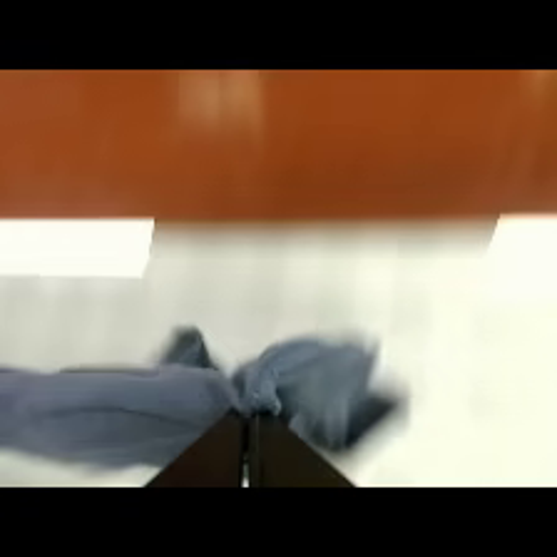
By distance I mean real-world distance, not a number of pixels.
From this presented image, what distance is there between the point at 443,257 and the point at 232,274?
22.2cm

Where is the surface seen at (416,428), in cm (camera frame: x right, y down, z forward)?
(16.0, 10.9, 52.1)

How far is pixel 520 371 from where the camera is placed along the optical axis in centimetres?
51.6

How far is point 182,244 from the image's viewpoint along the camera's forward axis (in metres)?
0.67

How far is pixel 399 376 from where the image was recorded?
0.54 meters

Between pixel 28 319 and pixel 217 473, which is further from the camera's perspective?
pixel 28 319

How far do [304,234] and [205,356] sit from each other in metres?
0.17

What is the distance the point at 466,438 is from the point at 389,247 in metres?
0.21

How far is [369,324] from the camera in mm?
563

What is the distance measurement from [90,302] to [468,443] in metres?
0.42

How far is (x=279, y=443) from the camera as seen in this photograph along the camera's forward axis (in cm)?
15.8

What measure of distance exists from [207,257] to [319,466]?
51.8cm

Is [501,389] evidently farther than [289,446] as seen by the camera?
Yes

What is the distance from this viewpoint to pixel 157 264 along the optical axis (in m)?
0.66

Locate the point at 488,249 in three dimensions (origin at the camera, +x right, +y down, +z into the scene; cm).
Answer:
(24.8, -6.1, 57.4)

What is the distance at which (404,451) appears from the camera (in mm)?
518

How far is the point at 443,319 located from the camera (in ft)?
1.79

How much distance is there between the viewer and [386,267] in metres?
0.59

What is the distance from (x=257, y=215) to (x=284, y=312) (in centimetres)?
11.4

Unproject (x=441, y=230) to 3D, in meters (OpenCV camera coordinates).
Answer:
(0.208, -0.084, 0.596)

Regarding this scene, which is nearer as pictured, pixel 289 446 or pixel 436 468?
pixel 289 446
